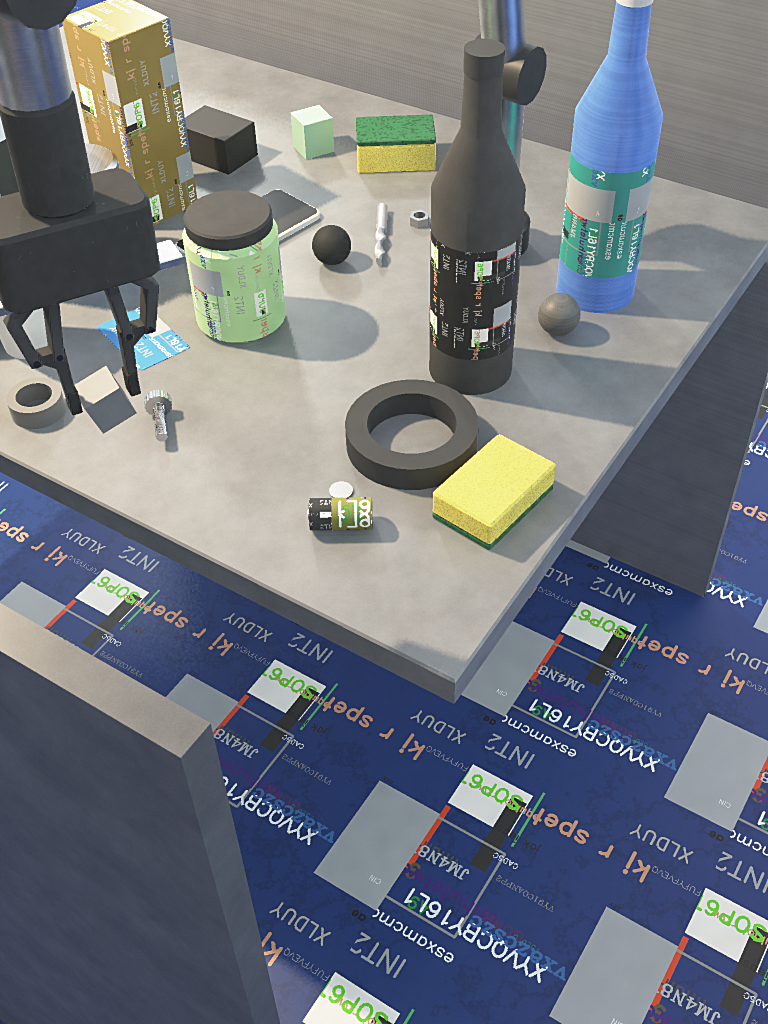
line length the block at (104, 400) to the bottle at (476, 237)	32.9 cm
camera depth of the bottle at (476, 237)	91.9 cm
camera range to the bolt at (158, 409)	100.9 cm
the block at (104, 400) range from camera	78.1 cm
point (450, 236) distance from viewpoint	92.7 cm
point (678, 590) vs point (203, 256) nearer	point (203, 256)
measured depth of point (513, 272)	96.1 cm
